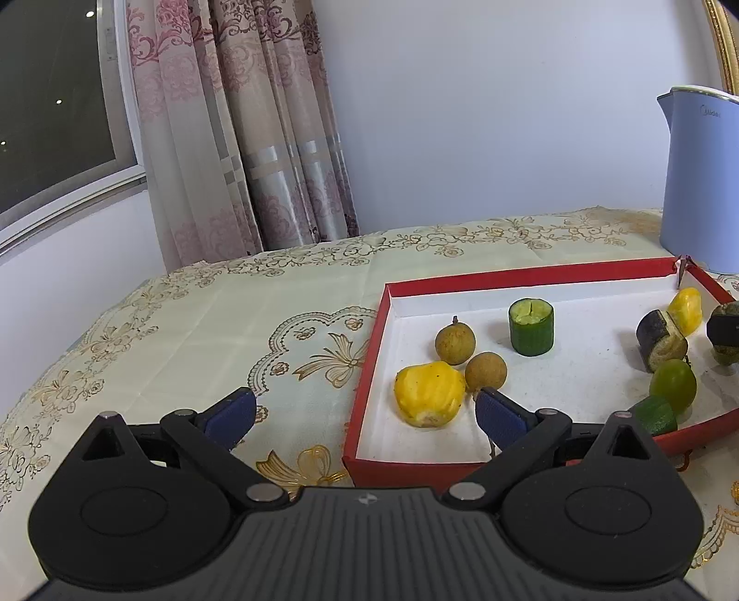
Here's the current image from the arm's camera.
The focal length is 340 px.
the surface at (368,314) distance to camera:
33.7cm
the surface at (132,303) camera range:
50.2cm
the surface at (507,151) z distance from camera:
94.1cm
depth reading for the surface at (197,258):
77.5cm
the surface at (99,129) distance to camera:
61.8cm
